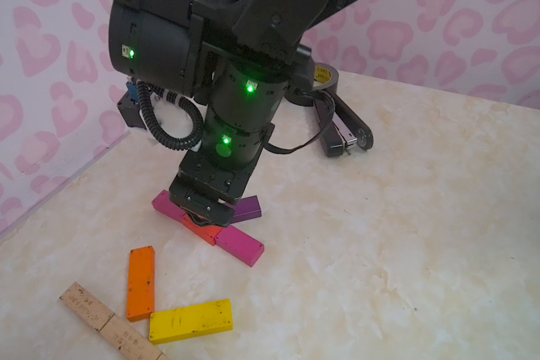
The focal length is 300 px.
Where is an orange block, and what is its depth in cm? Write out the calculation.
Position in the image: (141, 282)
Endpoints: (140, 320), (141, 248)
Span in the image = √((141 − 140)² + (320 − 248)²) = 72 px
Real span ≈ 8.8 cm
Depth = focal length × real span / span in the image = 300 × 8.8 / 72 = 36.7 cm
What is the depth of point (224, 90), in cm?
19.1
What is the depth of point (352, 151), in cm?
48.9
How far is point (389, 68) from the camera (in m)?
0.643
